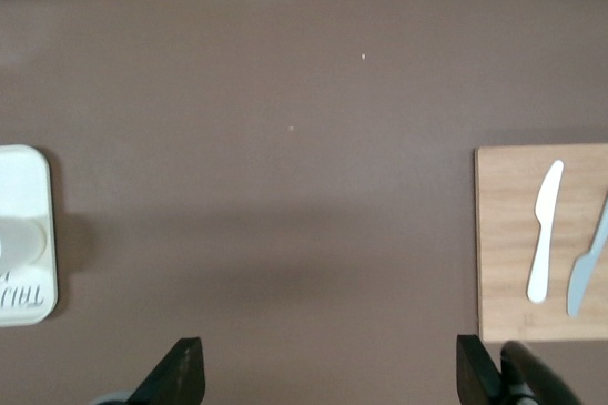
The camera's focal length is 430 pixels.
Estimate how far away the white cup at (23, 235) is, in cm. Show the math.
True size ≈ 5.5 cm
Endpoints: (23, 219), (23, 265)
Apparent size = 265 - 219 = 46 px
Distance from the camera = focal length · true size / apparent size = 430 · 5.5 / 46 = 51.4 cm
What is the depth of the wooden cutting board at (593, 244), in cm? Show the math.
True size ≈ 23.7 cm
Endpoints: (591, 144), (596, 337)
Apparent size = √((596 - 591)² + (337 - 144)²) = 193 px
Distance from the camera = focal length · true size / apparent size = 430 · 23.7 / 193 = 52.8 cm
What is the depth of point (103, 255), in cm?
53.5
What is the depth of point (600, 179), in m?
0.521
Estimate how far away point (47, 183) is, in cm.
52.9
